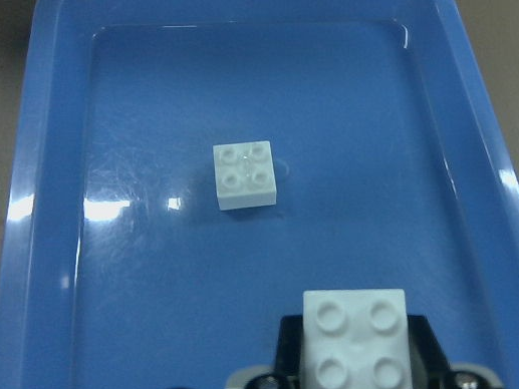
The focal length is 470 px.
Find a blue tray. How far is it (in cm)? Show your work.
Position in the image: (140, 291)
Endpoints: (11, 196), (512, 171)
Apparent size = √((512 - 11)² + (196 - 171)²) = 502 px
True size ≈ 26.2 cm
Distance from the camera = focal length × true size / apparent size = 470 × 26.2 / 502 = 24.5 cm
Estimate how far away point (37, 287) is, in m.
0.219
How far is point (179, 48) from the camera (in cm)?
31.1
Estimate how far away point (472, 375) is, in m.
0.114
